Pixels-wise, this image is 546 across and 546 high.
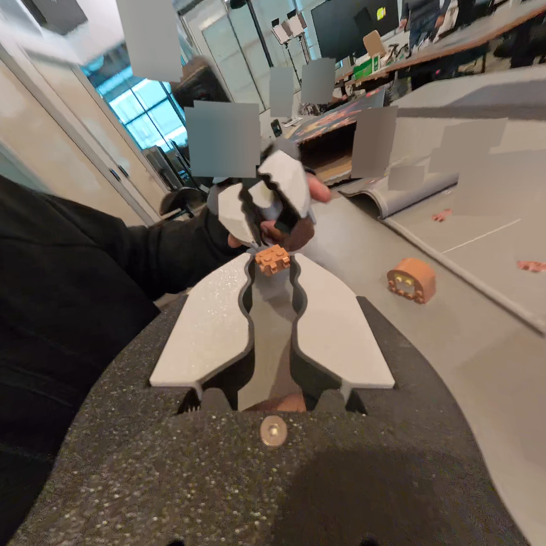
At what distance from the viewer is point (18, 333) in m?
0.189

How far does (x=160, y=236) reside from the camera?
383 millimetres

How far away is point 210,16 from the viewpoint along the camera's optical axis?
4.468 meters

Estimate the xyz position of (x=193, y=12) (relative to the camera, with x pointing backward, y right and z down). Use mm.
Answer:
(-4298, -1491, -4880)

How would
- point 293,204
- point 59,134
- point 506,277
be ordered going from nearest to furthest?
point 293,204 → point 506,277 → point 59,134

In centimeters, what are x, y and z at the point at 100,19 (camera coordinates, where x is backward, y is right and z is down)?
(-298.9, -225.1, -330.5)

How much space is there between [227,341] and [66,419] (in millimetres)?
201

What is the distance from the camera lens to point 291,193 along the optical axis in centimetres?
15.4

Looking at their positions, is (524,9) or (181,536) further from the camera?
(524,9)

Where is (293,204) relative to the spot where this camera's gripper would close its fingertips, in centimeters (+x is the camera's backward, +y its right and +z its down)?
(-0.6, 1.3, -3.5)

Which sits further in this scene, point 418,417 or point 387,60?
point 387,60

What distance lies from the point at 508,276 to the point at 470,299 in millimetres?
32

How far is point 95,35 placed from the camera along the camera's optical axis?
3.053m

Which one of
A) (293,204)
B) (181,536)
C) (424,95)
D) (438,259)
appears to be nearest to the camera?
(181,536)

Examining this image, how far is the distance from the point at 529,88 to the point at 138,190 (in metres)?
3.841

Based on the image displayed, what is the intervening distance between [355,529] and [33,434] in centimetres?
22.5

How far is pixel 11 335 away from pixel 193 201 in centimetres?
51.9

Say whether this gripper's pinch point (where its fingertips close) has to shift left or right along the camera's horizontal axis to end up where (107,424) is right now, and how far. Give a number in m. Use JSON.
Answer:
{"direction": "left", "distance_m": 0.038}

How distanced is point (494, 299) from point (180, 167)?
3.198 metres

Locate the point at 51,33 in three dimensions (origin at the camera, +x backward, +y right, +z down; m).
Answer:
(-2.811, -2.717, -2.944)

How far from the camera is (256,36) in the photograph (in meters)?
4.839

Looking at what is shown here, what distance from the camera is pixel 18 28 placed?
236.5 cm

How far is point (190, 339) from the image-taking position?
7.5 cm

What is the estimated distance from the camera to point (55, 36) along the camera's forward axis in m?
2.865

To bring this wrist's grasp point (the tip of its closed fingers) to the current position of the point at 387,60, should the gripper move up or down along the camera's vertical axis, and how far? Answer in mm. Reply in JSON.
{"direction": "up", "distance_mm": 2611}

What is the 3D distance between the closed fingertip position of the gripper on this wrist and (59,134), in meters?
3.555

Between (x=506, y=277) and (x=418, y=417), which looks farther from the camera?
(x=506, y=277)
